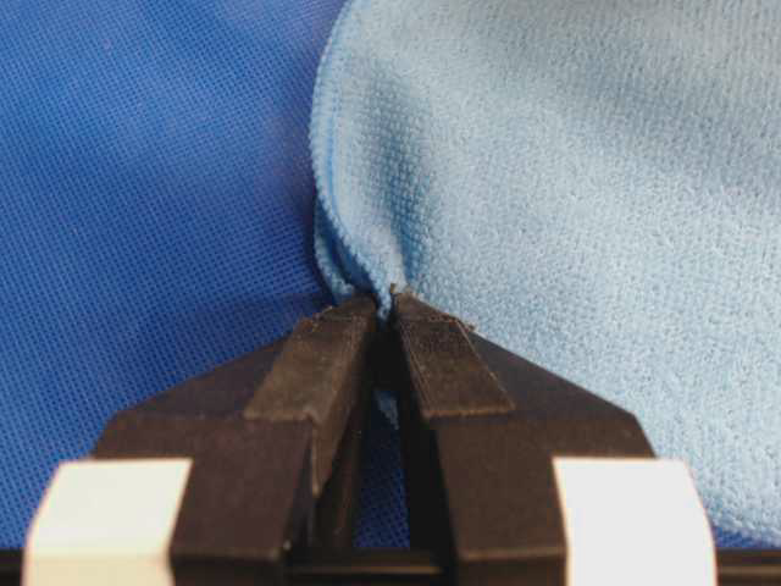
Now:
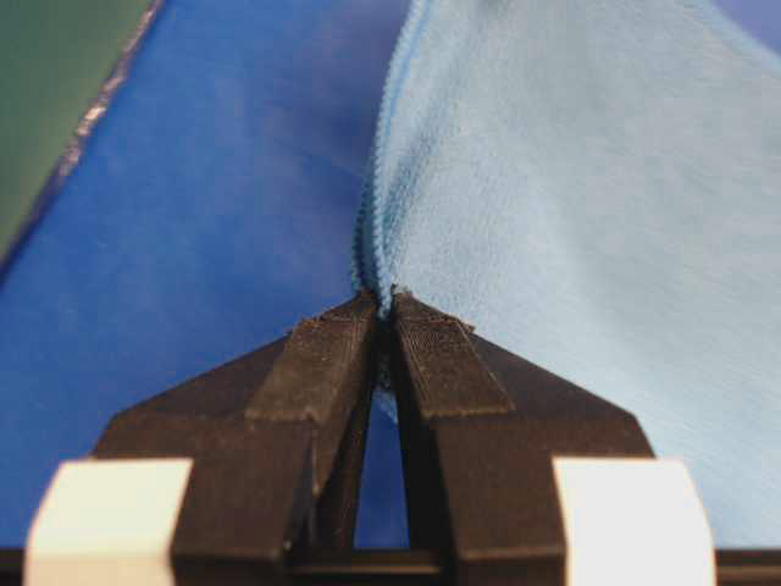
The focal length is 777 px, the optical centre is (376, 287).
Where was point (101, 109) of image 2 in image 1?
out of view
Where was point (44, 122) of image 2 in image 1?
out of view
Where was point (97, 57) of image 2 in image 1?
out of view
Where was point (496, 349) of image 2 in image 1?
on the gripper
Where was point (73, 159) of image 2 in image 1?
out of view
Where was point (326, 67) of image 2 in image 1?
out of view
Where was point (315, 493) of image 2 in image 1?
on the gripper
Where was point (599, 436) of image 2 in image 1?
on the gripper
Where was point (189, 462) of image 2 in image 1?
on the gripper
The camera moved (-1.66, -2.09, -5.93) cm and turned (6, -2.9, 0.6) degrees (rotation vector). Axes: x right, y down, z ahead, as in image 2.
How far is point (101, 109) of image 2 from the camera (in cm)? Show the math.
Same point in image 1: out of view, so can't triangulate
Depth ≈ 26.5 cm
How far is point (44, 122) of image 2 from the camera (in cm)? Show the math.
Same point in image 1: out of view, so can't triangulate
Depth ≈ 26.0 cm
